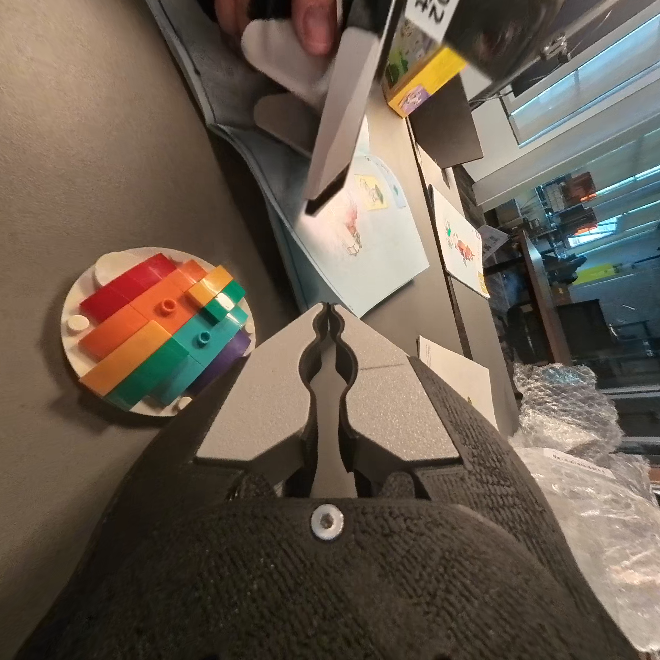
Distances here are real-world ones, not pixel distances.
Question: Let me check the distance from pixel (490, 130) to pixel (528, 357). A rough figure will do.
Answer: They're about 330 centimetres apart.

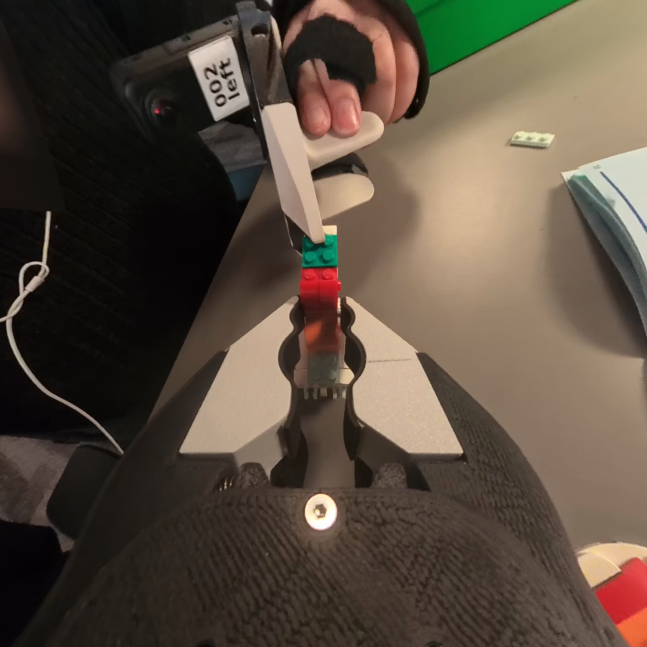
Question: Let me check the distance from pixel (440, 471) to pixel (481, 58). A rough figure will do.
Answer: They're about 36 centimetres apart.

